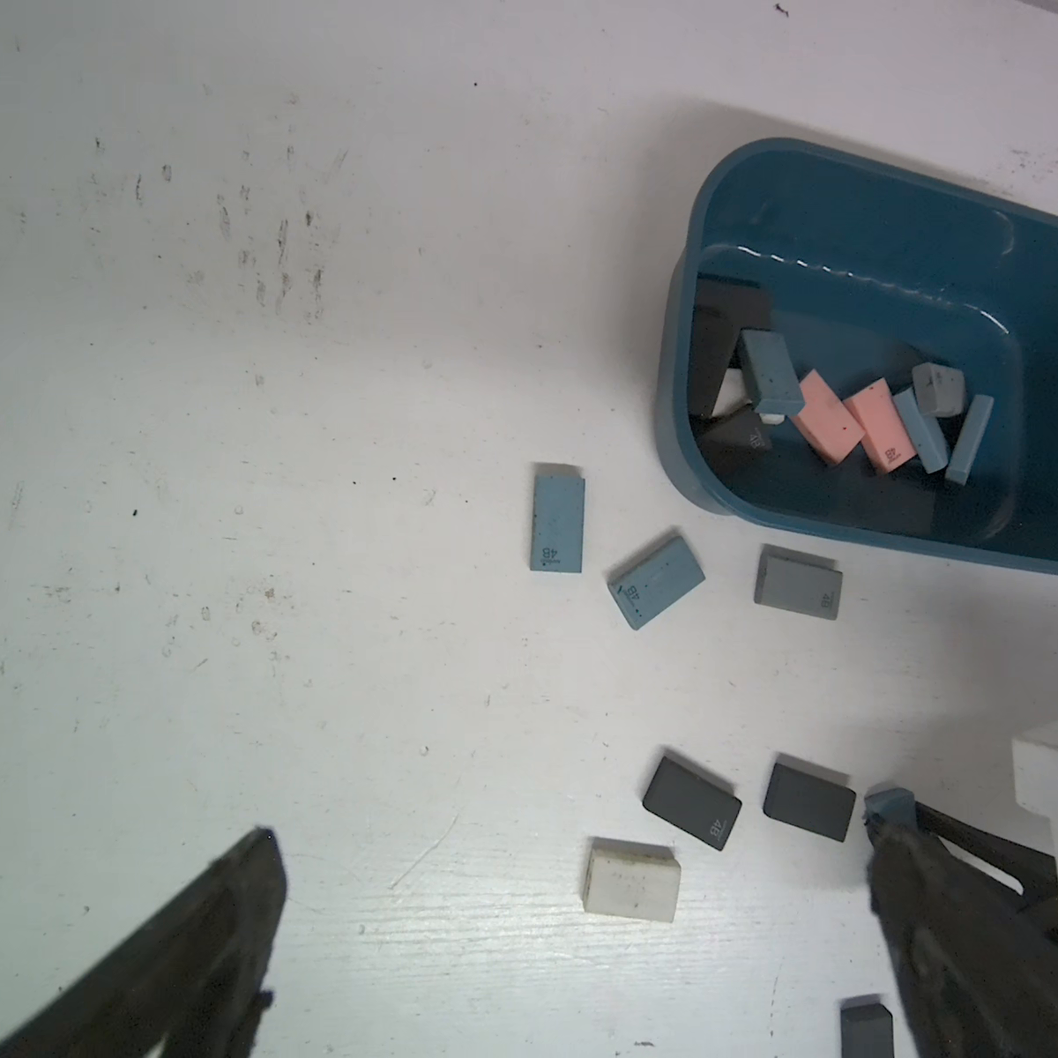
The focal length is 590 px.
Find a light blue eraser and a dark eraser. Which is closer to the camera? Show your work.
Light blue eraser: at (976, 420), depth ≈ 32.2 cm
Dark eraser: at (682, 795), depth ≈ 29.2 cm
Comparison: 29.2 < 32.2
Answer: dark eraser
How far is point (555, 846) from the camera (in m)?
0.287
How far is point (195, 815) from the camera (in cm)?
25.8
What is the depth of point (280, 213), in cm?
28.5
